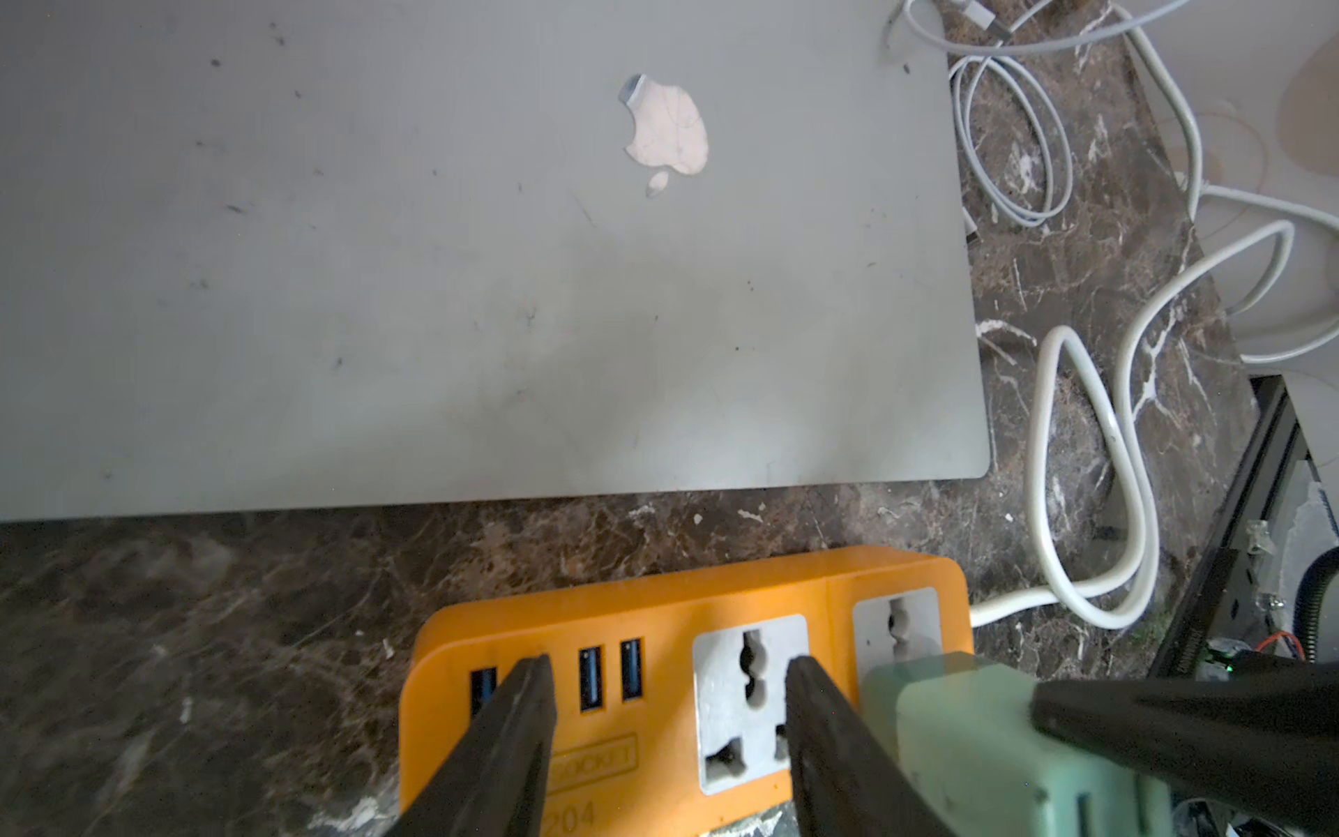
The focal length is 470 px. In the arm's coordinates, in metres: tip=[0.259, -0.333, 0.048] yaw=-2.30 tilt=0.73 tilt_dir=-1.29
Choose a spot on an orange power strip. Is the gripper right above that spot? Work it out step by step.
Orange power strip: pixel (652, 600)
Spot straight below the gripper: (639, 661)
Offset right in the picture ≈ 0.006 m
Offset up in the picture ≈ 0.012 m
Picture right, in the arm's axes = (cos(yaw), sin(yaw)) = (cos(-2.30), sin(-2.30)) = (-0.666, -0.746)
Picture up, in the arm's axes = (-sin(yaw), cos(yaw)) = (0.746, -0.666)
Move = offset right × picture right + offset up × picture up = 0.006 × (-0.666, -0.746) + 0.012 × (0.746, -0.666) = (0.005, -0.012) m
New position = tip + move = (0.259, -0.333) + (0.005, -0.012) = (0.264, -0.345) m
Distance to move = √(0.005² + (-0.012)²) = 0.013 m
Lined up (within 0.02 m)? 0.013 < 0.02, so yes
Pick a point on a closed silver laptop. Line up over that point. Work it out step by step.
Closed silver laptop: pixel (434, 253)
Spot straight below the gripper: (639, 661)
Offset right in the picture ≈ -0.047 m
Offset up in the picture ≈ 0.091 m
Picture right, in the arm's axes = (cos(yaw), sin(yaw)) = (cos(-2.30), sin(-2.30)) = (-0.666, -0.746)
Picture up, in the arm's axes = (-sin(yaw), cos(yaw)) = (0.746, -0.666)
Move = offset right × picture right + offset up × picture up = -0.047 × (-0.666, -0.746) + 0.091 × (0.746, -0.666) = (0.099, -0.026) m
New position = tip + move = (0.259, -0.333) + (0.099, -0.026) = (0.358, -0.359) m
Distance to move = √(0.099² + (-0.026)²) = 0.102 m
Lined up before the move (within 0.02 m)? 0.102 ≥ 0.02, so no
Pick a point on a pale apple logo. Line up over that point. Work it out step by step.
Pale apple logo: pixel (669, 133)
Spot straight below the gripper: (639, 661)
Offset right in the picture ≈ 0.018 m
Offset up in the picture ≈ 0.142 m
Picture right, in the arm's axes = (cos(yaw), sin(yaw)) = (cos(-2.30), sin(-2.30)) = (-0.666, -0.746)
Picture up, in the arm's axes = (-sin(yaw), cos(yaw)) = (0.746, -0.666)
Move = offset right × picture right + offset up × picture up = 0.018 × (-0.666, -0.746) + 0.142 × (0.746, -0.666) = (0.094, -0.108) m
New position = tip + move = (0.259, -0.333) + (0.094, -0.108) = (0.353, -0.441) m
Distance to move = √(0.094² + (-0.108)²) = 0.143 m
Lined up before the move (within 0.02 m)? 0.143 ≥ 0.02, so no
